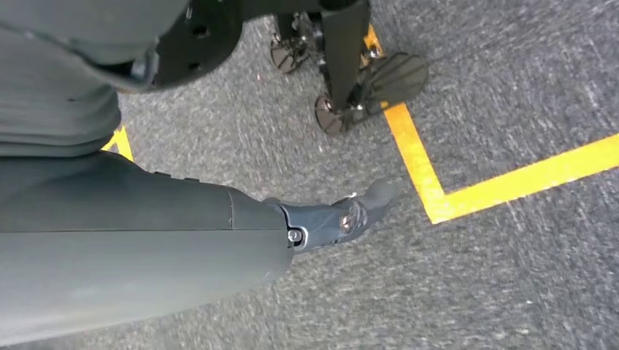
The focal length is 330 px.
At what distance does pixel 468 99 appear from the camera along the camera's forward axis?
524 millimetres

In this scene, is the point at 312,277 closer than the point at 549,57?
No

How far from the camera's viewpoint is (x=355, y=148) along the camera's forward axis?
2.066ft

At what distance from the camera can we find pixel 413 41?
0.57m

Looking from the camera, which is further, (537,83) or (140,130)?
(140,130)

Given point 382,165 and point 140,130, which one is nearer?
point 382,165

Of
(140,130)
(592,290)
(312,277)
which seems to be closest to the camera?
(592,290)

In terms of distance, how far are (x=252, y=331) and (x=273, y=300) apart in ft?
0.34

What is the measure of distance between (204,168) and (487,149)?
645mm

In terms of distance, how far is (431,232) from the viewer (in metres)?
0.56

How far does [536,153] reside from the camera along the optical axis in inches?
18.76

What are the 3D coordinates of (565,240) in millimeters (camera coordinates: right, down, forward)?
(363, 94, 460)

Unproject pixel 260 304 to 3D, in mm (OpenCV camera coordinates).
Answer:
(-113, 301, 752)

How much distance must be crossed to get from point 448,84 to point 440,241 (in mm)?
263

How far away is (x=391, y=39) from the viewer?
588 mm

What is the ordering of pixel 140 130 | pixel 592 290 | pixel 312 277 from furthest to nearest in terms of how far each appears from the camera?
pixel 140 130 > pixel 312 277 > pixel 592 290

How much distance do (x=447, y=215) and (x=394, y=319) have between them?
0.22m

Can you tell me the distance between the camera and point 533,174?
0.48 metres

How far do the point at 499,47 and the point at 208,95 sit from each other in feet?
2.14

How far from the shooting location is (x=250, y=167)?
0.77 metres

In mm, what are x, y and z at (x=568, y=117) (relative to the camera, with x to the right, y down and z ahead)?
(365, -80, 456)

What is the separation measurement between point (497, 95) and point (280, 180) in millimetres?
439

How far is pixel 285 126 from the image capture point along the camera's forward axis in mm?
717
